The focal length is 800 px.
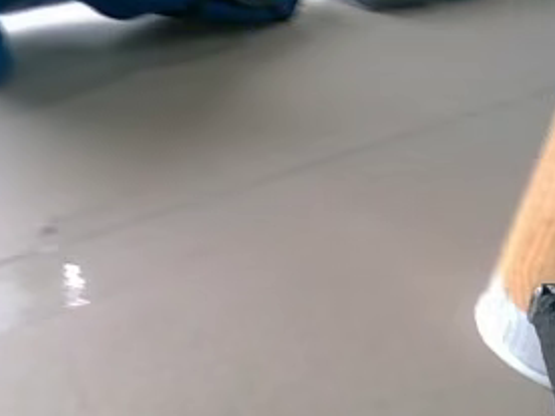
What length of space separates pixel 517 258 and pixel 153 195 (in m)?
0.151

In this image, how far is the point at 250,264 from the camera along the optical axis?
288mm

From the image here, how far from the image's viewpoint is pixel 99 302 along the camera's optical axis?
0.264 meters

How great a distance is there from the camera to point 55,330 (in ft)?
0.817

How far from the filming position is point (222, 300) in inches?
10.51

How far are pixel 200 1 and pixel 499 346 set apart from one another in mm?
344

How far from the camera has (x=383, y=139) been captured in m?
0.388

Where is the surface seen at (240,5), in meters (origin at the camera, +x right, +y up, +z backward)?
(-0.025, 0.131, -0.531)

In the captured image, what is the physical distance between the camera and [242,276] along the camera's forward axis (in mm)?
281

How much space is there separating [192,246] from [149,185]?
5.3 centimetres

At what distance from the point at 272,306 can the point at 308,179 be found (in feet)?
0.314

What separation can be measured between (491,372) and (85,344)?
12.5 cm

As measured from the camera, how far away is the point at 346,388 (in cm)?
23.2

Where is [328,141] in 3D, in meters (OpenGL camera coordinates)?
(0.023, 0.031, -0.387)

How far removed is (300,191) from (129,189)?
0.072m

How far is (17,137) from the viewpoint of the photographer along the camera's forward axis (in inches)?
15.24

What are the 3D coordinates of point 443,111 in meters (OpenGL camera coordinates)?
(0.083, 0.048, -0.424)

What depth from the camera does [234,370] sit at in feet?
0.774
